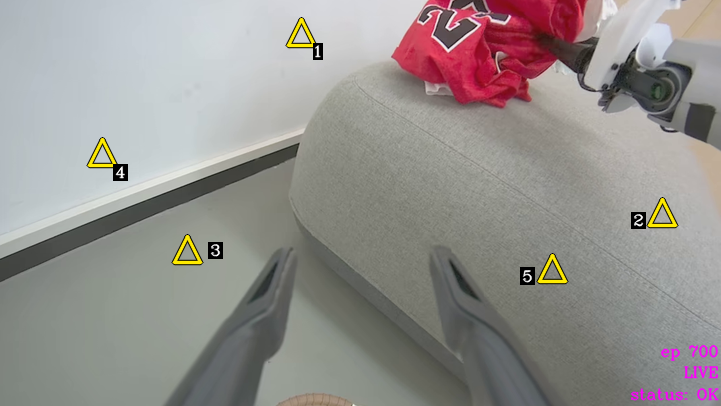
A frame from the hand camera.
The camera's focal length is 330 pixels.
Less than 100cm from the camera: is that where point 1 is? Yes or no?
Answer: yes
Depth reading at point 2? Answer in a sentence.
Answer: It's roughly 34.2cm from the lens.
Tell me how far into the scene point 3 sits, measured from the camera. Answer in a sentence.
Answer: Its depth is about 53.3cm.
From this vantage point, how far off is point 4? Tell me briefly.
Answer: Roughly 43.6cm from the viewpoint.
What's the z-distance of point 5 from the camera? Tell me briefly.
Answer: Estimated at 31.7cm.
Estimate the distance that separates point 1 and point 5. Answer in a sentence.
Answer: The distance is about 54.9cm.
